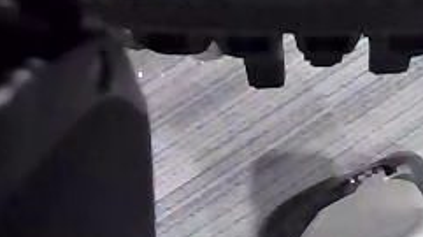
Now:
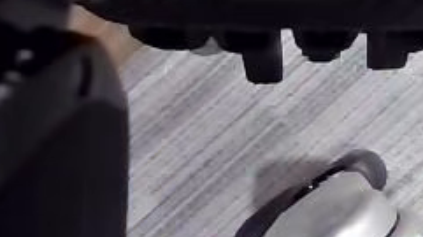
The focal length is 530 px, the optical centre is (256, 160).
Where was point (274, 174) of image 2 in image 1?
[317, 164]
